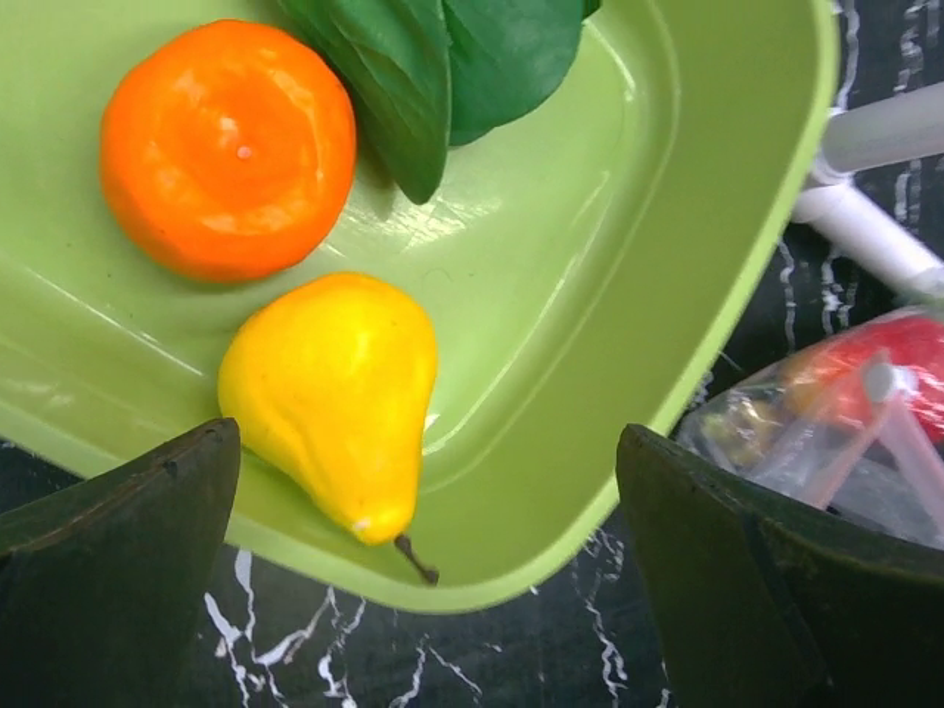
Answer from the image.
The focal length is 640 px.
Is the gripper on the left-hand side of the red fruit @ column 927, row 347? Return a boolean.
True

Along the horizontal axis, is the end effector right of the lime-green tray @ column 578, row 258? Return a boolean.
False

